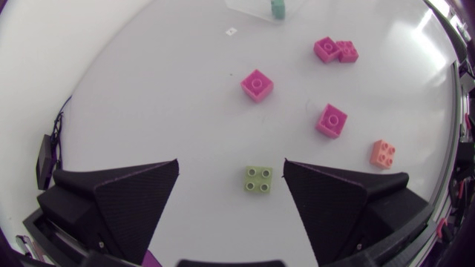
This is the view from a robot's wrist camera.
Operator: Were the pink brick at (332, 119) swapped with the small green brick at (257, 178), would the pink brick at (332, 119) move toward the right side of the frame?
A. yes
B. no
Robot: B. no
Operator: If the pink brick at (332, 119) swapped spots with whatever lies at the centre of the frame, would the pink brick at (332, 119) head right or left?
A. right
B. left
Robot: B. left
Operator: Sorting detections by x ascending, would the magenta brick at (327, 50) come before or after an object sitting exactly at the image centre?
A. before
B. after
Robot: B. after
